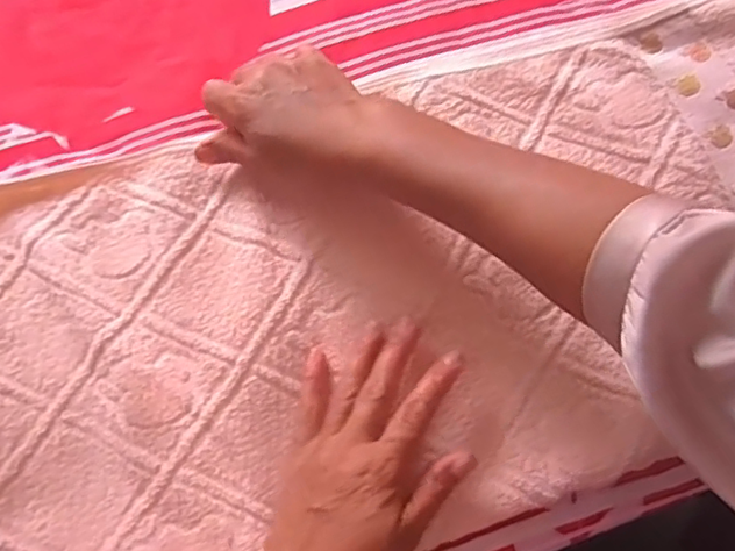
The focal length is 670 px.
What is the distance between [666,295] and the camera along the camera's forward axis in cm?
29.3

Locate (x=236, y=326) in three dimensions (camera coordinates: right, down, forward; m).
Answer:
(-0.083, 0.034, 0.438)

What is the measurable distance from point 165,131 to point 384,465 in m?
0.301

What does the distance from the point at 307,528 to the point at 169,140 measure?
0.989 feet

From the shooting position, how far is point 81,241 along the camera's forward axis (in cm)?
46.8

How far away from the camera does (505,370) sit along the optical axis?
1.415ft

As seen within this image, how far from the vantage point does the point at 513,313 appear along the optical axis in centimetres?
43.6

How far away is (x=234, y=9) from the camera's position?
21.38 inches

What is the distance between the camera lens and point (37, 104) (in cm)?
53.1

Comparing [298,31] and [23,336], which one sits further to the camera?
[298,31]

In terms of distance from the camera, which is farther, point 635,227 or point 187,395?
point 187,395

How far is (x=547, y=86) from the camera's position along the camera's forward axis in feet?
1.584

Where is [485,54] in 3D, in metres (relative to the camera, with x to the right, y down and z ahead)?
(0.088, -0.161, 0.504)

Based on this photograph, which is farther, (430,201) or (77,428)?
(77,428)

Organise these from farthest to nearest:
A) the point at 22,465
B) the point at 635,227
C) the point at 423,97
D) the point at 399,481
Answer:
the point at 423,97 > the point at 22,465 > the point at 399,481 > the point at 635,227

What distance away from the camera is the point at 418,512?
368 millimetres

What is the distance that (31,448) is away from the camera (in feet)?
1.390

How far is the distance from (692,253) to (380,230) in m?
0.207

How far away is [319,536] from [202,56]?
14.42 inches

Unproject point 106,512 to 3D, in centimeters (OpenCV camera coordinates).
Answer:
(-15.9, 14.6, 41.2)

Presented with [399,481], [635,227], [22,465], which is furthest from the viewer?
[22,465]

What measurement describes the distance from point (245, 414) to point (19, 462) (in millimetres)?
142

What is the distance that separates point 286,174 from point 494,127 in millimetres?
151
